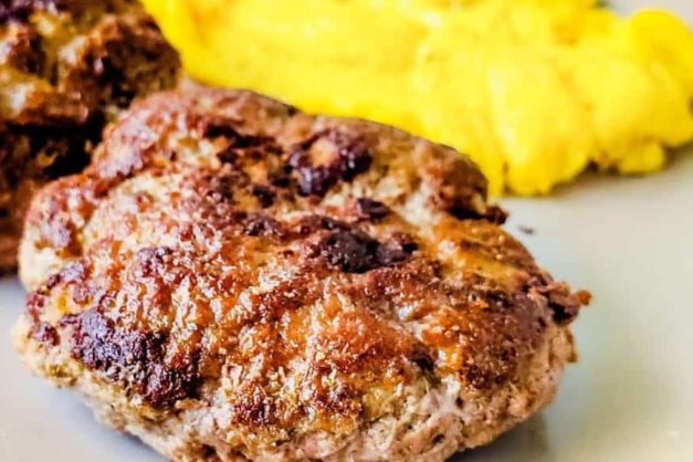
[request] Give me the range from the camera to pixel x=574, y=0. I need it in millimetres. Answer in a sentence.
[reply] In camera coordinates, pixel x=574, y=0 has a depth of 328 millimetres.
[request] The sausage patty at x=285, y=298 from pixel x=612, y=119, distance? I need it in millimetres. Answer in a sentence.
[reply] The sausage patty at x=285, y=298 and pixel x=612, y=119 are 88 millimetres apart.
[request] Say which is more distant from the camera: pixel x=235, y=216 or pixel x=612, y=119. Answer in a sentence.
[reply] Of pixel x=235, y=216 and pixel x=612, y=119, the camera is farther from pixel x=612, y=119.
[request] how far away is the sausage patty at x=285, y=298 from the camera in this shot
I need it in millimetres. Answer in a sentence.
[reply] Along the camera's viewing axis, the sausage patty at x=285, y=298 is 229 millimetres out.
[request] In this picture, how far from the camera is pixel x=428, y=381? I need it in millimetres. Answer in a sentence.
[reply] Pixel x=428, y=381 has a depth from the camera of 222 millimetres.
[request] I want to know how far pixel x=428, y=381 is from pixel x=235, y=216. I need it in millimetres. Answer in a sentence.
[reply] The distance separating pixel x=428, y=381 and pixel x=235, y=216 is roughly 38 millimetres.
